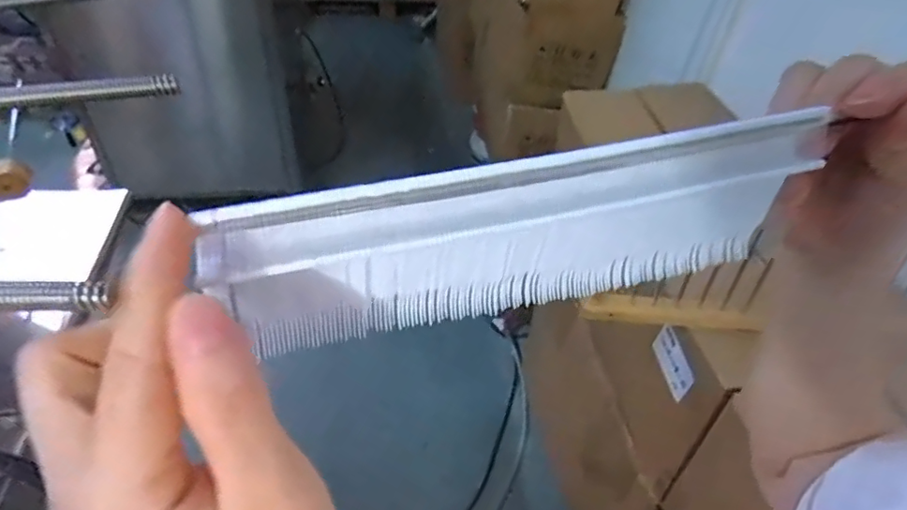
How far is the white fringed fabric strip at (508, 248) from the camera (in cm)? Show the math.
Opposite edges: (194, 268), (823, 164)
Real size ≈ 23.7 cm
Apparent size = sqrt((823 - 194)^2 + (268 - 164)^2) = 638 px
Focal length ≈ 560 px
Depth = focal length * real size / apparent size = 560 * 23.7 / 638 = 20.8 cm
